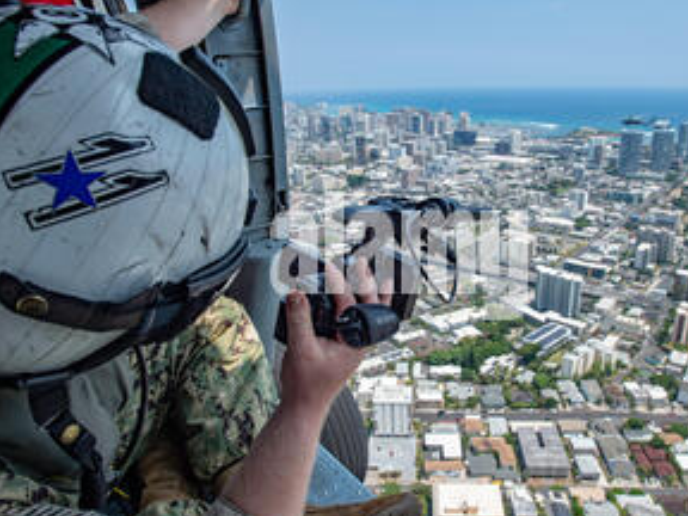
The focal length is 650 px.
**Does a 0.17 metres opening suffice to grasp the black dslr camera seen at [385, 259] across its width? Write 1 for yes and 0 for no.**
1

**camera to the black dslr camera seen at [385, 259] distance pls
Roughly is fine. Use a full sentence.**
Seen from the camera, the black dslr camera seen at [385, 259] lies at a depth of 0.62 metres.

